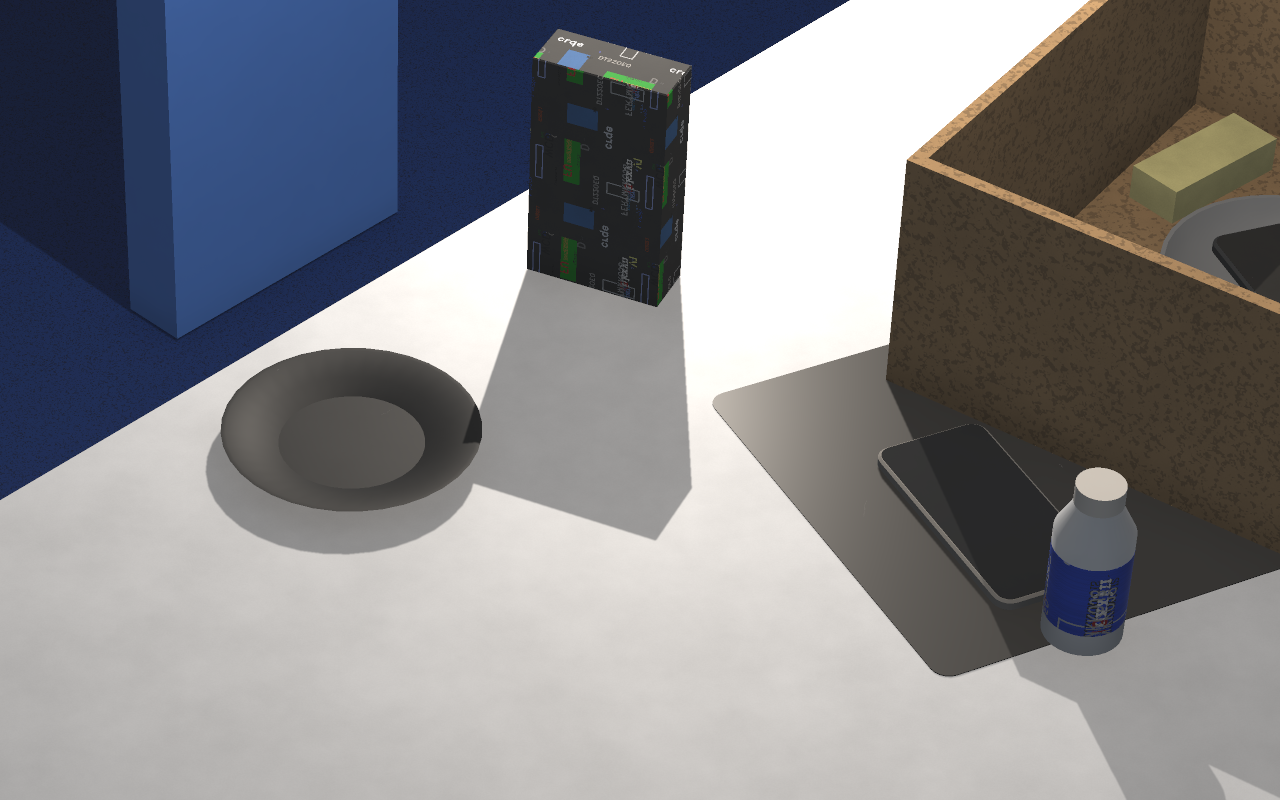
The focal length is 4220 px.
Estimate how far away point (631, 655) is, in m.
2.457
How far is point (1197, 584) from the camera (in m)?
2.525
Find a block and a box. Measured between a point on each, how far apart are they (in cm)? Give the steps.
Block: pixel (1202, 167), depth ≈ 281.7 cm
Box: pixel (607, 166), depth ≈ 267.0 cm
Offset in the image plane ≈ 39.6 cm
Depth offset = 281.7 - 267.0 = 14.7 cm
Total distance = √(offset in the image plane² + depth offset²) = √(39.6² + 14.7²) = 42.2 cm
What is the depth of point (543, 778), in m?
2.373
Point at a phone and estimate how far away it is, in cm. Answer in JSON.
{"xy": [978, 509], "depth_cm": 256.0}
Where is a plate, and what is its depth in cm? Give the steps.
Location: (351, 429)
Edge pixels: (221, 430), (481, 430)
Apparent span = 481 - 221 = 260 px
Actual span ≈ 15.9 cm
Depth = focal length · actual span / apparent span = 4220 · 15.9 / 260 = 258.1 cm
